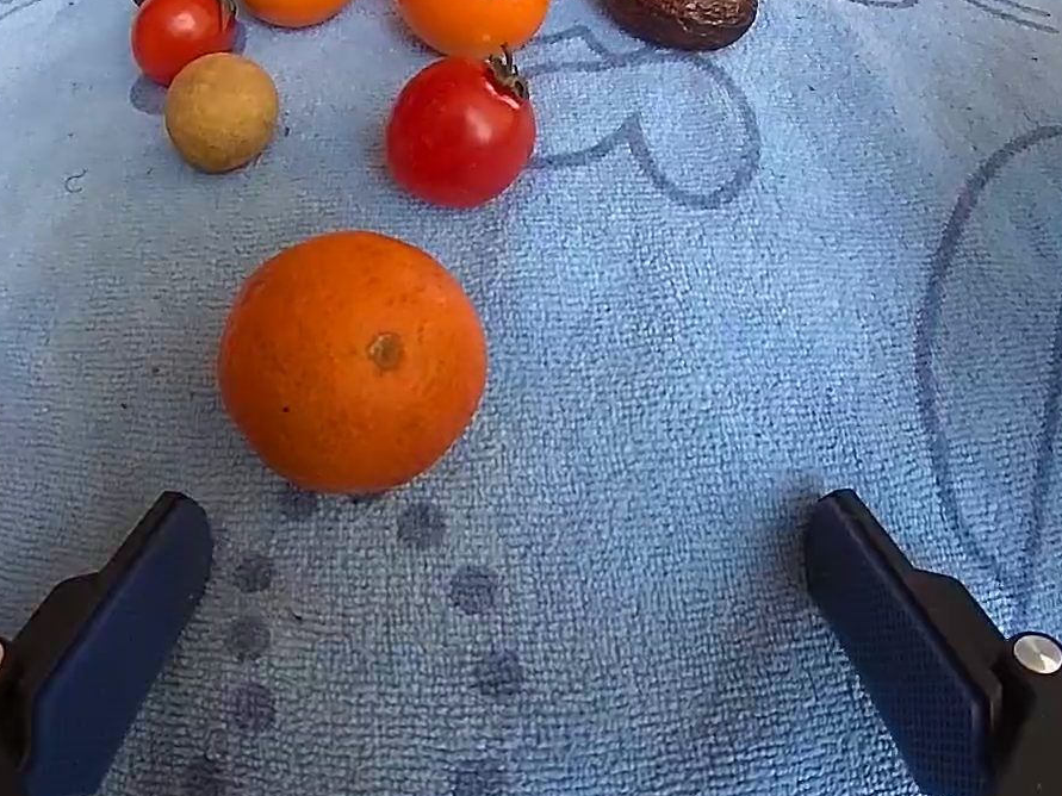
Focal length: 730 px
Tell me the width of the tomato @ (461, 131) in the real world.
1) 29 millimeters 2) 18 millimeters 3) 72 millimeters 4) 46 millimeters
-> 1
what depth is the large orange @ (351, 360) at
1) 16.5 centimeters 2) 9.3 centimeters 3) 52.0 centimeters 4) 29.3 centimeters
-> 2
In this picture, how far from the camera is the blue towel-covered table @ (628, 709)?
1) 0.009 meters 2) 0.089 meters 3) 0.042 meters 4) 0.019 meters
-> 2
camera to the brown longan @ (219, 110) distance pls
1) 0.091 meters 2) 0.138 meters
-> 2
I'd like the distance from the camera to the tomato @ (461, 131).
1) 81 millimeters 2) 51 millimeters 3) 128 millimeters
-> 3
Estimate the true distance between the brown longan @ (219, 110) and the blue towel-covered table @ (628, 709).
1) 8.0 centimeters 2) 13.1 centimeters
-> 2
